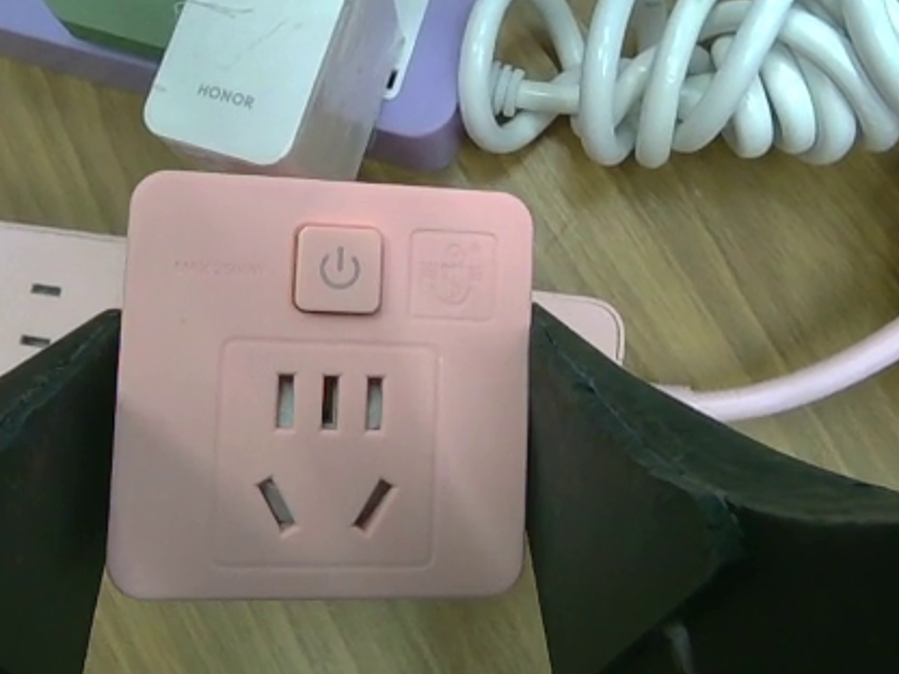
### To tow the white adapter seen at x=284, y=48 further from the centre of the photo, which side of it should the rope be tied to, left or right?
left

### With y pointing up, when moving the mouse from the white adapter to the pink square socket block seen at x=320, y=437, is the vertical offset positive or negative?
negative

### Which image direction, left or right, takes a centred tool toward the white adapter?
left

